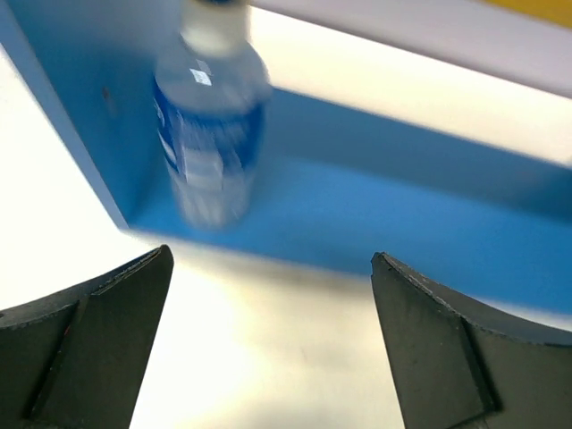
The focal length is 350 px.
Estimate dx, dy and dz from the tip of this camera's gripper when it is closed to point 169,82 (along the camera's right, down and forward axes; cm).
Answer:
(-4.9, -8.1, 1.5)

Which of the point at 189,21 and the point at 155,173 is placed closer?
the point at 189,21

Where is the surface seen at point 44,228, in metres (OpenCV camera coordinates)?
(-0.207, 0.010, 0.298)

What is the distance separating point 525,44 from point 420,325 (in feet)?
1.686

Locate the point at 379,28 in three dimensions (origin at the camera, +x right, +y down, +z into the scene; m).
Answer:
(0.125, -0.249, 0.458)

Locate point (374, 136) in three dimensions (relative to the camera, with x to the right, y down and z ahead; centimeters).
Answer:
(10.3, -9.3, 40.4)

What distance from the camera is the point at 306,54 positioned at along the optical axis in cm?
44.0

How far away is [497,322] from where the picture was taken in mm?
77

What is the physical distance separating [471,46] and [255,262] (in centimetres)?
41.0

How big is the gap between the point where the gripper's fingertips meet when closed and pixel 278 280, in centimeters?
17.7

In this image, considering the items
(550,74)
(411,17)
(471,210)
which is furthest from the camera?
(550,74)

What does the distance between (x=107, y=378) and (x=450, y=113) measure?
0.477m

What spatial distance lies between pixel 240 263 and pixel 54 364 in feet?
0.807

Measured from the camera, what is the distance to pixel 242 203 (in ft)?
0.949

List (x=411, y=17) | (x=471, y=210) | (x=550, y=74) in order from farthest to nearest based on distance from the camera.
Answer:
(x=550, y=74) > (x=411, y=17) > (x=471, y=210)

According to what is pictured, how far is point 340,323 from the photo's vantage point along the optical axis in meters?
0.318

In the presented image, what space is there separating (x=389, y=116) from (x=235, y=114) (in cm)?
30.1

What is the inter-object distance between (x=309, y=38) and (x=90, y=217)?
342 mm

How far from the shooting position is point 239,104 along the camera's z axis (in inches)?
6.85

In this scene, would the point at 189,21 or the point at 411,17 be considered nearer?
the point at 189,21

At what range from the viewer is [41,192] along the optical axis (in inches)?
12.19

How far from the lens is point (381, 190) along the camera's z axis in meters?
0.376

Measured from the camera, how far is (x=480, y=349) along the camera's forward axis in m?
0.067

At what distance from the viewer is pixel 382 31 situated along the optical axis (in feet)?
1.514

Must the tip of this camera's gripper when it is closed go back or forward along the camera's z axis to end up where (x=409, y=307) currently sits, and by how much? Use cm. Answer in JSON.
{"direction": "back", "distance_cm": 4.4}

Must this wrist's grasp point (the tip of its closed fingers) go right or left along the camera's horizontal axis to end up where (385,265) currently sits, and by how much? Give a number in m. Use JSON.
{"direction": "right", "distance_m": 0.044}

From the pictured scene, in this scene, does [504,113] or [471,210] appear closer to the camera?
[471,210]
